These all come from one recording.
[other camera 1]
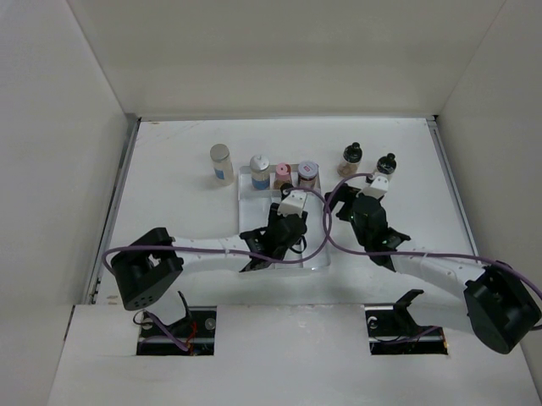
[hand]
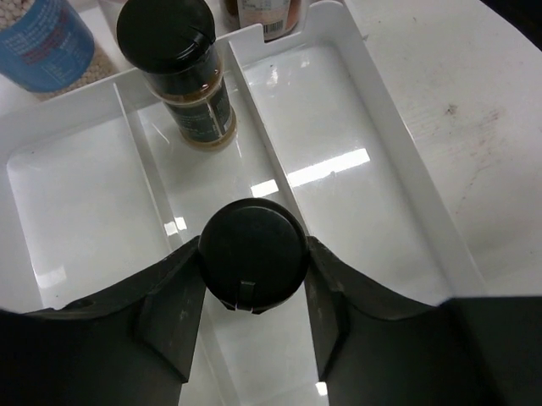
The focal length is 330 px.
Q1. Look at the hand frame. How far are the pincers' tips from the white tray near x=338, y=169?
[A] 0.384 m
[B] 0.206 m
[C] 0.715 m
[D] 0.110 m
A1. D

